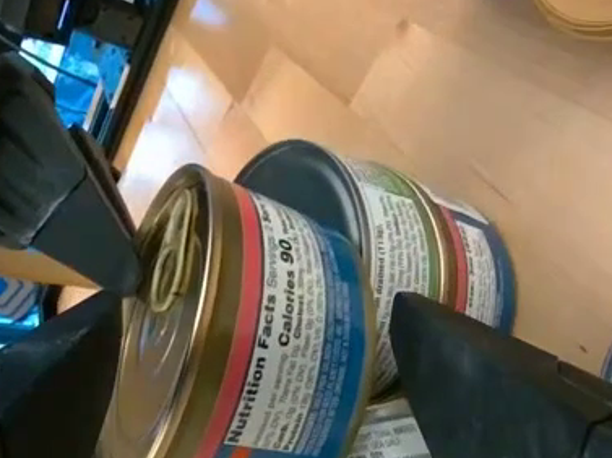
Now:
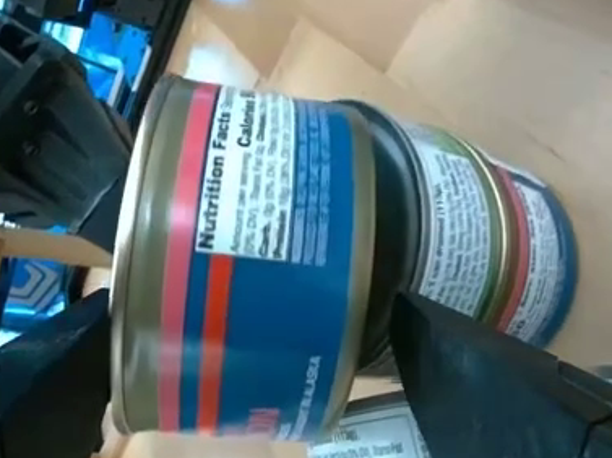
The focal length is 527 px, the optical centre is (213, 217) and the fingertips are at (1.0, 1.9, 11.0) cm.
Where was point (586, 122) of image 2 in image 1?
[528, 165]
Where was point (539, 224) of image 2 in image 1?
[478, 261]
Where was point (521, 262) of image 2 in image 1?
[459, 298]
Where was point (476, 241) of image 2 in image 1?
[415, 278]
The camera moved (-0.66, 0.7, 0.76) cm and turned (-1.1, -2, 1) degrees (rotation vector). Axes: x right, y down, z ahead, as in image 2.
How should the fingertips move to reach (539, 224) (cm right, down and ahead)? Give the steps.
Match in image 1: (478, 261)
Lens distortion: small
With the camera's turn undone = (478, 261) rotated by (1.1, 2, -1) degrees = (502, 247)
Shift in x = 502 - 539 = -37 px
Pixels from centre = 502 - 213 = 289 px
Depth = (focal length × move right - pixels from centre × move ahead) / shift = (527 × (-0.66) - 289 × 0.76) / (-37) = (-347.82 - 219.64) / (-37) = -567.46 / (-37) = 15.3 cm
Right of the camera = (x - centre x) × depth / focal length = (539 - 213) × 15.3 / 527 = 9.5 cm
Down from the camera = (y - centre y) × depth / focal length = (224 - 217) × 15.3 / 527 = 0.2 cm
Offset = (right, down, depth) - fingertips = (9.5, 0.2, 15.3) - (1.0, 1.9, 11.0) = (8.5, -1.7, 4.3) cm
Would closing now pinch that exact spot? no
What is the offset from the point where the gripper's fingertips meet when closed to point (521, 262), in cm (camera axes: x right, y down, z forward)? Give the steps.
Match in image 1: (459, 298)
Lens distortion: small
With the camera's turn undone = (459, 298) rotated by (1.1, 2, -1) degrees = (482, 284)
Shift in x = 482 - 521 = -39 px
Pixels from centre = 482 - 213 = 269 px
Depth = (focal length × move right - pixels from centre × move ahead) / shift = (527 × (-0.66) - 269 × 0.76) / (-39) = (-347.82 - 204.44) / (-39) = -552.26 / (-39) = 14.2 cm
Right of the camera = (x - centre x) × depth / focal length = (521 - 213) × 14.2 / 527 = 8.3 cm
Down from the camera = (y - centre y) × depth / focal length = (262 - 217) × 14.2 / 527 = 1.2 cm
Offset = (right, down, depth) - fingertips = (8.3, 1.2, 14.2) - (1.0, 1.9, 11.0) = (7.3, -0.7, 3.2) cm
Would closing now pinch that exact spot? no
